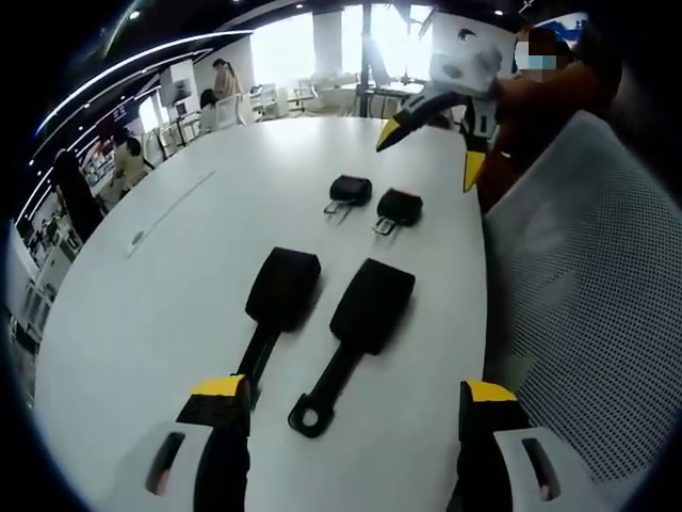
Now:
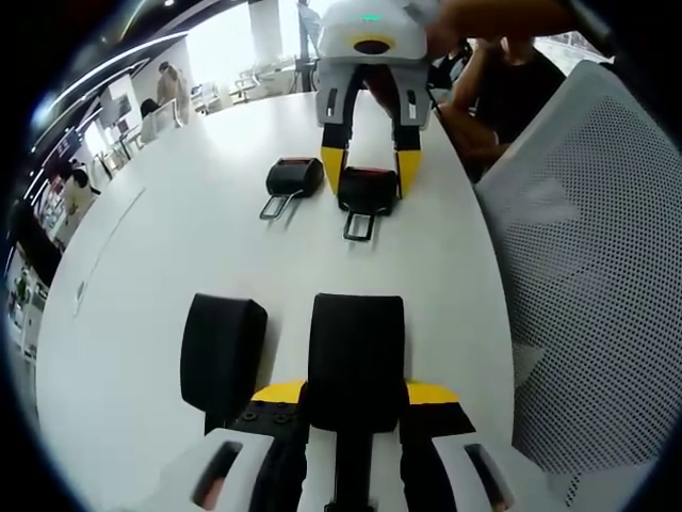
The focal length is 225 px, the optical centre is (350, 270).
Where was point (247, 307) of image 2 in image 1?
[312, 259]
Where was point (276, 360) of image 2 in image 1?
[317, 302]
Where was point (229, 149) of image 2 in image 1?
[295, 157]
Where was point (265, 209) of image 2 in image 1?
[328, 207]
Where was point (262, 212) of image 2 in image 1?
[325, 209]
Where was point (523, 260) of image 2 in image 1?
[509, 272]
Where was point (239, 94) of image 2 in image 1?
[296, 102]
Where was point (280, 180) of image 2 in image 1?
[340, 190]
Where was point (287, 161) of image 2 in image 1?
[346, 177]
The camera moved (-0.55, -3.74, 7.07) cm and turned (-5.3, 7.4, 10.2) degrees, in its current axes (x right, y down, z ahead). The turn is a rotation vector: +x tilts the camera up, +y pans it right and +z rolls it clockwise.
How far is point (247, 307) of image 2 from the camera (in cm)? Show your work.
Match in image 1: (312, 259)
Lens distortion: too large to triangulate
Estimated depth ~ 11.6 cm
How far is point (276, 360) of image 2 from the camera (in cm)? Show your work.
Match in image 1: (317, 302)
Lens distortion: too large to triangulate
Estimated depth ~ 12.5 cm
